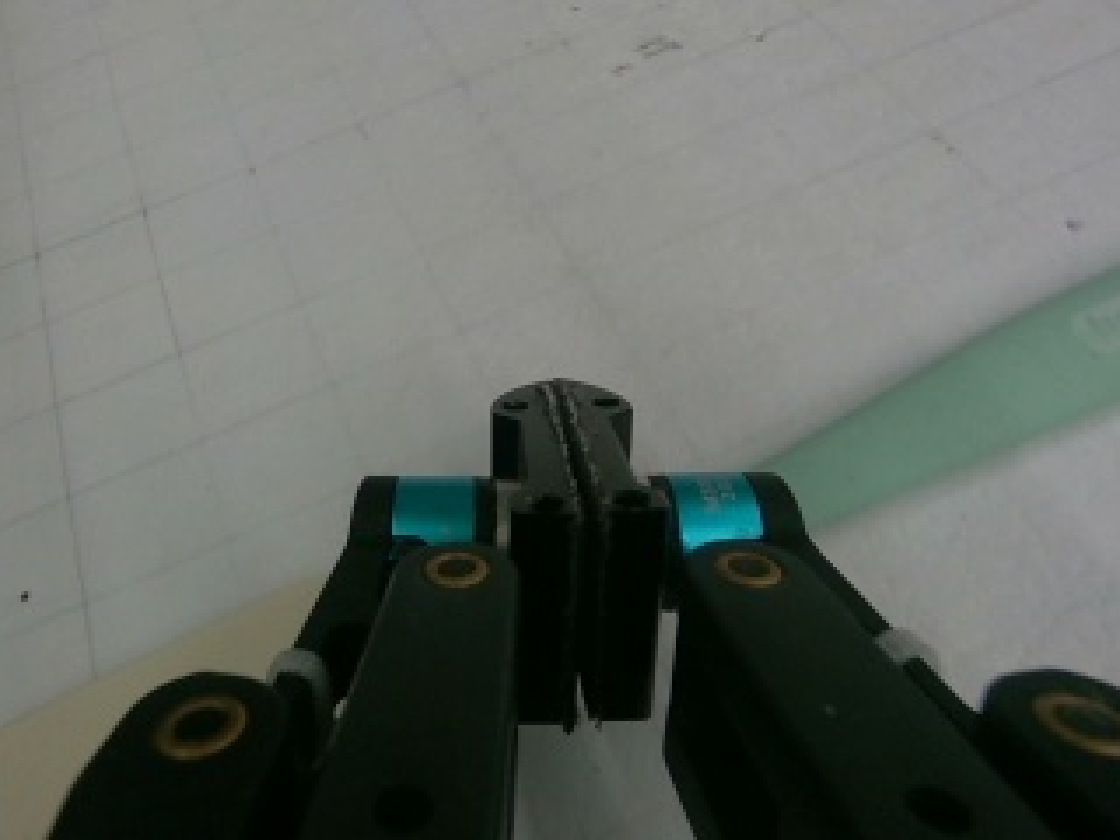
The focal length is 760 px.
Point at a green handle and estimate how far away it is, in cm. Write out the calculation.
Pixel: (995, 397)
Endpoints: (986, 334), (1033, 439)
Size in the image = √((1033 - 986)² + (439 - 334)²) = 115 px
True size ≈ 1.8 cm
Depth = focal length × true size / size in the image = 760 × 1.8 / 115 = 11.9 cm
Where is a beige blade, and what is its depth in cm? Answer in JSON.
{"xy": [64, 743], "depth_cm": 10.9}
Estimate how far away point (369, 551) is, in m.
0.081
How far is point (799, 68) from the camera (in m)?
0.151
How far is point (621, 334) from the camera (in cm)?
12.8
